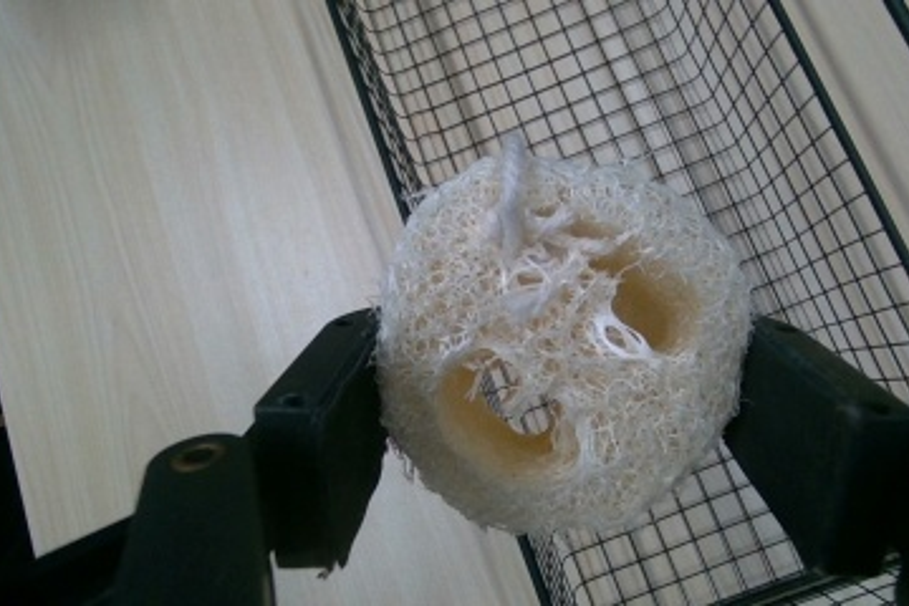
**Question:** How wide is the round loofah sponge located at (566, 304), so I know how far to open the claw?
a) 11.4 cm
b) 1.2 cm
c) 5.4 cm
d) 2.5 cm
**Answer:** c) 5.4 cm

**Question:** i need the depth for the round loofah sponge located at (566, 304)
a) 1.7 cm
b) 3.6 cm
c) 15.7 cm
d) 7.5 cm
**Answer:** d) 7.5 cm

